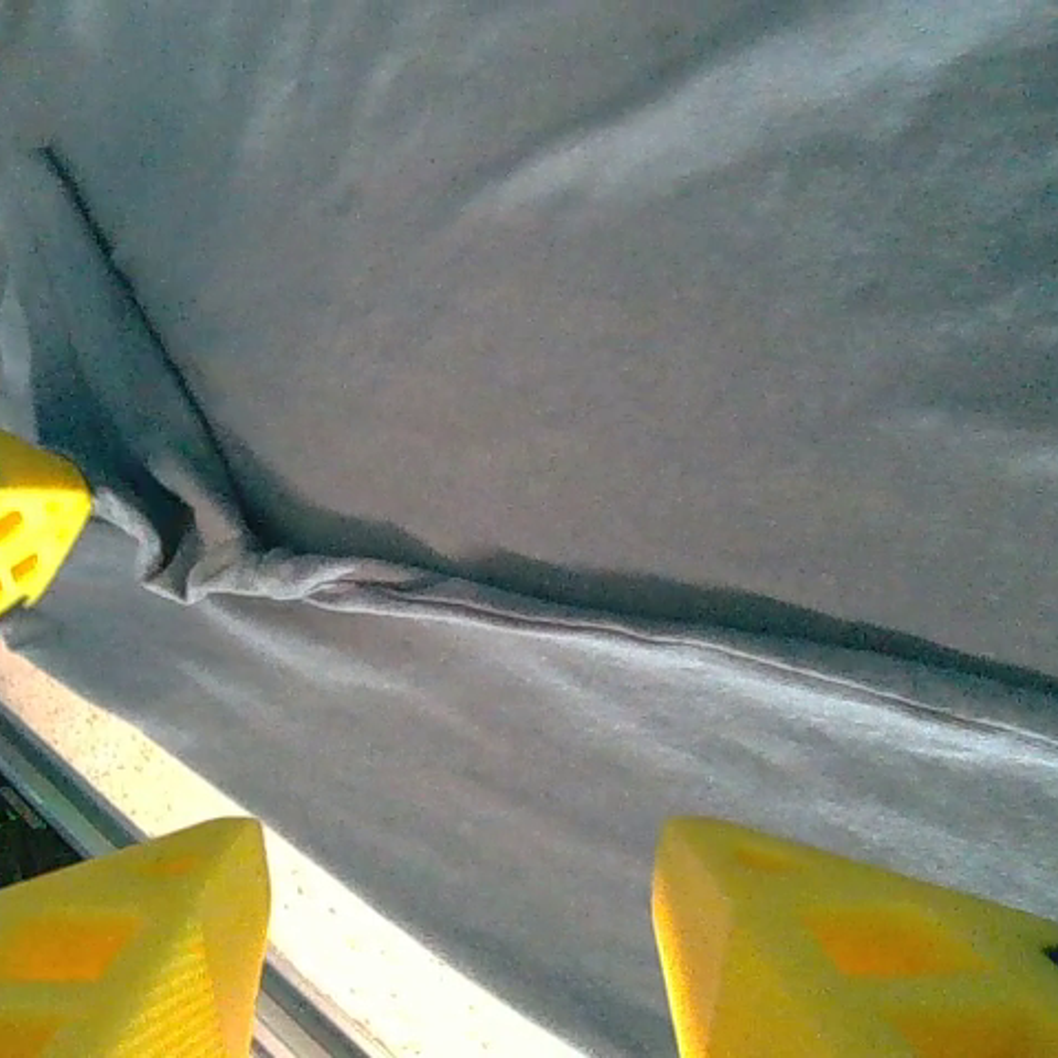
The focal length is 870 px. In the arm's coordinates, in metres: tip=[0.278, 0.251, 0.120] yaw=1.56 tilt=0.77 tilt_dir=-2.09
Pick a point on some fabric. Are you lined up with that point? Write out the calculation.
Fabric: at (483, 351)
Where the gripper would land if lowered vertically: (804, 656)
Error right in the image ≈ -0.080 m
Error up in the image ≈ 0.066 m
Image right, in the arm's axes = (cos(yaw), sin(yaw)) = (cos(1.56), sin(1.56)) = (0.011, 1.000)
Image up, in the arm's axes = (-sin(yaw), cos(yaw)) = (-1.000, 0.011)
Move = error right × image right + error up × image up = -0.080 × (0.011, 1.000) + 0.066 × (-1.000, 0.011) = (-0.067, -0.079) m
Target = tip + move = (0.278, 0.251) + (-0.067, -0.079) = (0.211, 0.172) m
Length of the move = √((-0.067)² + (-0.079)²) = 0.104 m
Lined up (within 0.02 m)? 0.104 ≥ 0.02, so no
